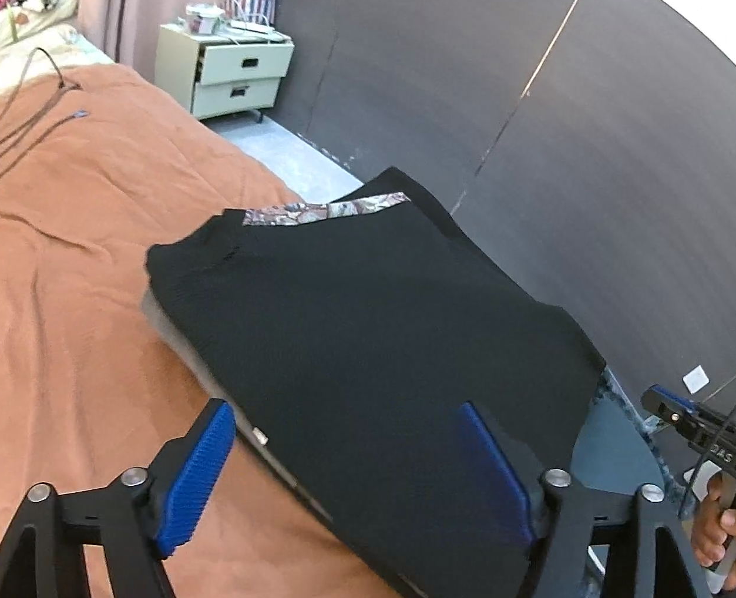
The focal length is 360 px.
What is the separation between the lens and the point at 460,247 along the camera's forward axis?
0.36m

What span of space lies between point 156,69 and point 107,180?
3.706 feet

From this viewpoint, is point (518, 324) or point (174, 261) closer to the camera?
point (174, 261)

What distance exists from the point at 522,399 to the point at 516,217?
925mm

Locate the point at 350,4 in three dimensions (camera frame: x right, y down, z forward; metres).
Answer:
(-0.036, -1.002, 0.932)

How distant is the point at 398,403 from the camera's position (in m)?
0.22

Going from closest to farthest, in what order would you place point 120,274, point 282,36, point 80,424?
point 80,424, point 120,274, point 282,36

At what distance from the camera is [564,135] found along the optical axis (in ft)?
2.73

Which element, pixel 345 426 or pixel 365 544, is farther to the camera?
pixel 345 426

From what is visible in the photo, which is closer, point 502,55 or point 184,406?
point 184,406

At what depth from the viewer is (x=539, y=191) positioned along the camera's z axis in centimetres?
96.0

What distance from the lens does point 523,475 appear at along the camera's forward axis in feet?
0.25

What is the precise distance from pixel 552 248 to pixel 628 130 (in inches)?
17.66

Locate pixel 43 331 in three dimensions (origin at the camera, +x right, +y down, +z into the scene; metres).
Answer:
(-0.273, 0.026, 0.213)

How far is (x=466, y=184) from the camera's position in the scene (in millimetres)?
1088

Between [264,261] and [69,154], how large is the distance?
1.089 ft

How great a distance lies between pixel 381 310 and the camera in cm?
26.9

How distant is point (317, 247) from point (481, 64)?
940mm

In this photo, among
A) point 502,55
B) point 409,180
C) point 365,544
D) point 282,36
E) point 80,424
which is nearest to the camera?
point 365,544

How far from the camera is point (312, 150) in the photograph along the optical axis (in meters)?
1.35

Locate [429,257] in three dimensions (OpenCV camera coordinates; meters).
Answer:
(0.056, -0.038, 0.327)

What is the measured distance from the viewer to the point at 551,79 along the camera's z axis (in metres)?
0.77

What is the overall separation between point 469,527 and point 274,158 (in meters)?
1.30
